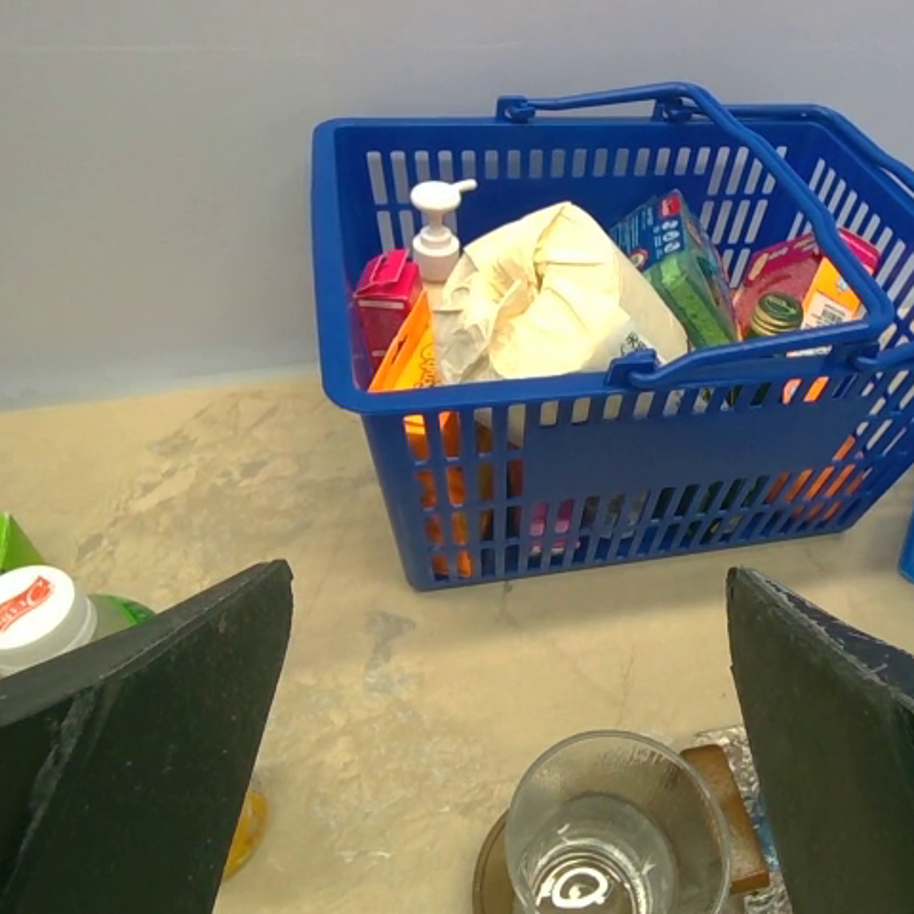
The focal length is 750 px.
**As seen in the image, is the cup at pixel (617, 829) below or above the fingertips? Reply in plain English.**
In the image, the cup at pixel (617, 829) is below the fingertips.

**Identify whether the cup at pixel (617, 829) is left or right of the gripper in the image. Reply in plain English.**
To bring the tool in line with the cup at pixel (617, 829), nudge it right.

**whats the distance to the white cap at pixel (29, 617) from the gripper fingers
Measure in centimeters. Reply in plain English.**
The white cap at pixel (29, 617) lies roughly 16.0 centimetres from the fingertips.

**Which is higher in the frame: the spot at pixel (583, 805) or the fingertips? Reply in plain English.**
The fingertips are higher in the frame.

